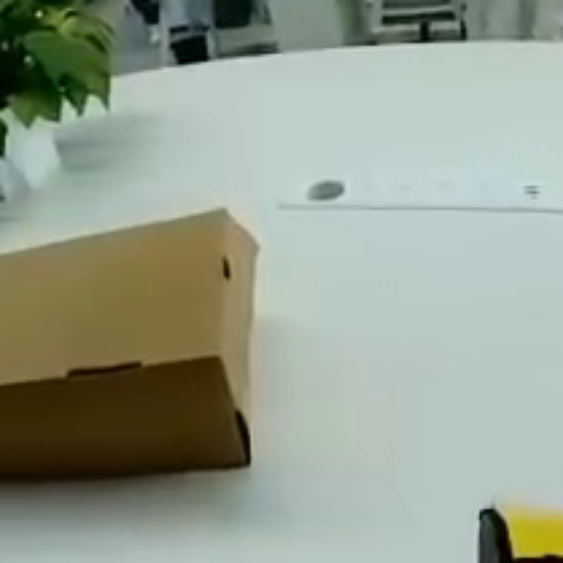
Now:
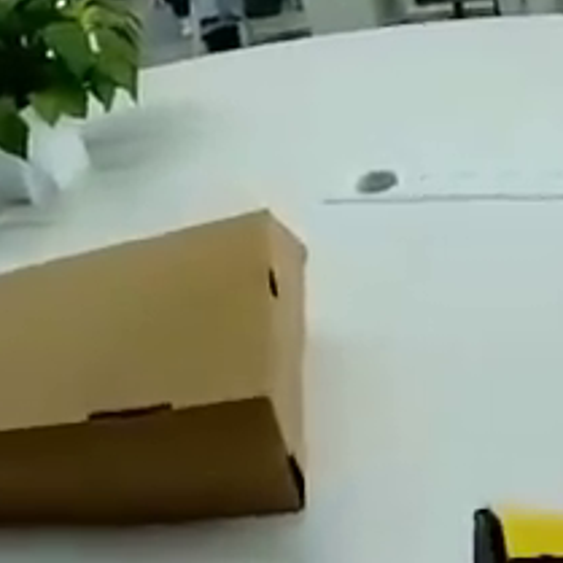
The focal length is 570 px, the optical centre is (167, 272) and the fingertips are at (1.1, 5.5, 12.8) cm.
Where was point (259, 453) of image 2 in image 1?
[211, 409]
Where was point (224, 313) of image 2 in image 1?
[184, 292]
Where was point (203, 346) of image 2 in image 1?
[167, 317]
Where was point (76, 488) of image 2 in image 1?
[52, 443]
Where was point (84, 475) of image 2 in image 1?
[60, 431]
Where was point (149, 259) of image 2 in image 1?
[117, 248]
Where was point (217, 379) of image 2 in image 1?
[179, 343]
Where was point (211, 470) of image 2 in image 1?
[170, 425]
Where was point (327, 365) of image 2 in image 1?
[273, 346]
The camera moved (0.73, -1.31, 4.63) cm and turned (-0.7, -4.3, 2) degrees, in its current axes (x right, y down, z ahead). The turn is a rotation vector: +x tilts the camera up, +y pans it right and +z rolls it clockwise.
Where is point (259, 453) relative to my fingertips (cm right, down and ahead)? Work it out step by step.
Same point in image 1: (211, 409)
Lens distortion: too large to triangulate
Depth by eye ≈ 23.6 cm
Right of the camera ≈ 4.0 cm
Down from the camera ≈ 7.9 cm
Offset = (right, down, depth) − fingertips = (4.0, 7.9, 23.6) − (1.1, 5.5, 12.8) = (2.9, 2.4, 10.8) cm
Would the fingertips close on that exact spot? no
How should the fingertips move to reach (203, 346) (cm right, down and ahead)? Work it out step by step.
Same point in image 1: (167, 317)
Lens distortion: small
With the camera's turn undone = (167, 317) rotated by (0.7, 4.3, -2) degrees = (211, 309)
Disparity in y = 309 − 346 = -37 px
Pixels from centre = 309 − 272 = 37 px
Depth = (focal length × move down − pixels from centre × move ahead) / disparity = (570 × (-1.31) − 37 × 4.63) / (-37) = (-746.7 − 171.31) / (-37) = -918.01 / (-37) = 24.8 cm
Right of the camera = (x − centre x) × depth / focal length = (203 − 167) × 24.8 / 570 = 1.6 cm
Down from the camera = (y − centre y) × depth / focal length = (346 − 272) × 24.8 / 570 = 3.2 cm
Offset = (right, down, depth) − fingertips = (1.6, 3.2, 24.8) − (1.1, 5.5, 12.8) = (0.5, -2.3, 12.0) cm
Would the fingertips close on that exact spot? no
